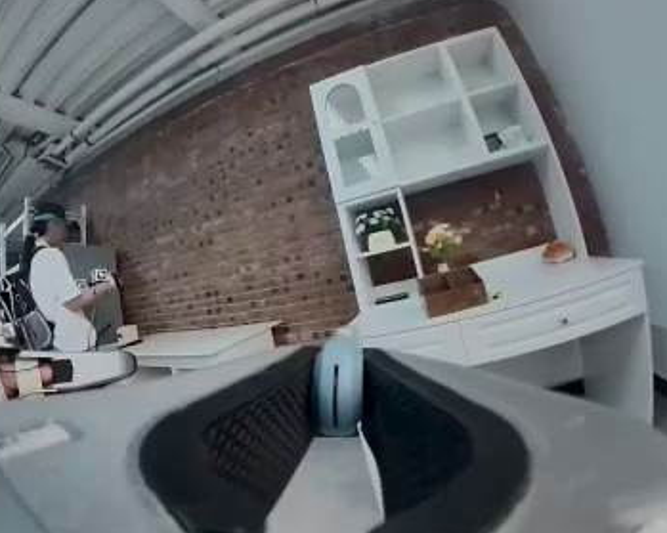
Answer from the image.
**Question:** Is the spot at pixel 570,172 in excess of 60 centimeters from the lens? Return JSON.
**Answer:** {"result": true}

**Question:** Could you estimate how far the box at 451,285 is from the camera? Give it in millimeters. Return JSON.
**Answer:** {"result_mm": 905}

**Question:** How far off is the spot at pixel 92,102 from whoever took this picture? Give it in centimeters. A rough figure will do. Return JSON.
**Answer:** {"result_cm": 202}

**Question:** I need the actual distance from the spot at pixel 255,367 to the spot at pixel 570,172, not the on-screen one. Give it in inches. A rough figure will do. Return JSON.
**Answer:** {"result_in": 70}

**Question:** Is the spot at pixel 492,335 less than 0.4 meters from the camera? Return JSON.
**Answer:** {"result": false}

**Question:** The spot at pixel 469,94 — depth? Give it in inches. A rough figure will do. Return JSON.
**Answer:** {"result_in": 42}

